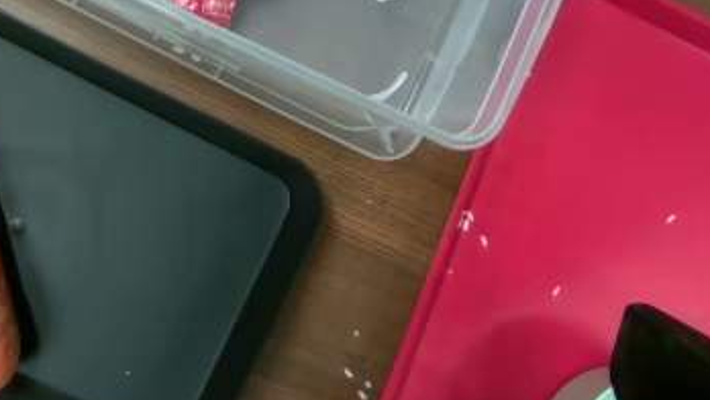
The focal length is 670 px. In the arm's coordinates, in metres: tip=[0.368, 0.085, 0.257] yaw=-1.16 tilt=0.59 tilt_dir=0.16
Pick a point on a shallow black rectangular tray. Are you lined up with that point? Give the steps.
Shallow black rectangular tray: at (162, 211)
Spot straight below the gripper: (213, 221)
Error right in the image ≈ -0.027 m
Error up in the image ≈ 0.005 m
Image right, in the arm's axes = (cos(yaw), sin(yaw)) = (cos(-1.16), sin(-1.16)) = (0.399, -0.917)
Image up, in the arm's axes = (-sin(yaw), cos(yaw)) = (0.917, 0.399)
Move = error right * image right + error up * image up = -0.027 * (0.399, -0.917) + 0.005 * (0.917, 0.399) = (-0.006, 0.027) m
Target = tip + move = (0.368, 0.085) + (-0.006, 0.027) = (0.362, 0.112) m
Distance to move = sqrt((-0.006)^2 + 0.027^2) = 0.028 m
Lined up (within 0.02 m)? 0.028 >= 0.02, so no
